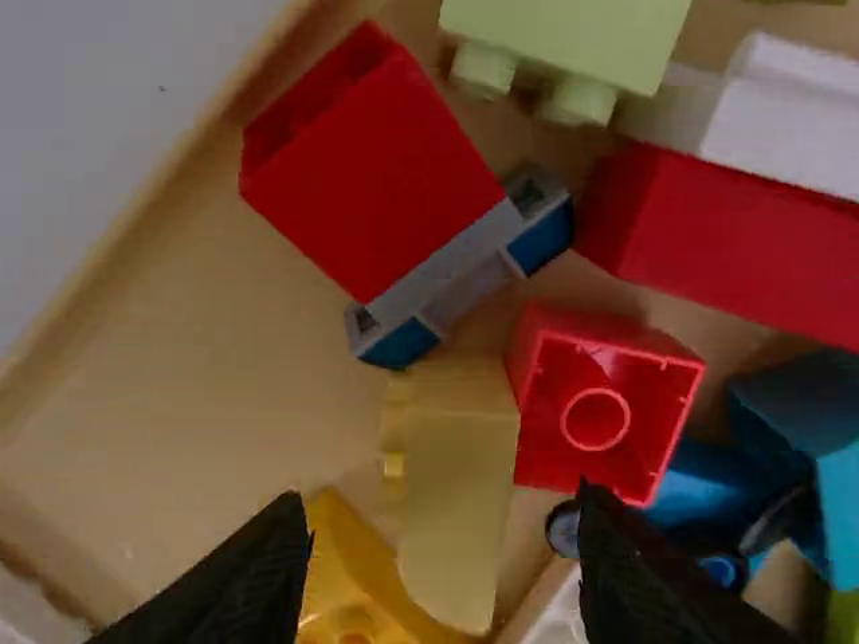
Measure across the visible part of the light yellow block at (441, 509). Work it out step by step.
Physical size ≈ 5.1 cm
Edges: (431, 614), (457, 359)
Size in pixels = √((457 - 431)² + (614 - 359)²) = 256 px
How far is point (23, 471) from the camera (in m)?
0.13
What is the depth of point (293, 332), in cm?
11.8
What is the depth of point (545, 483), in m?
0.10
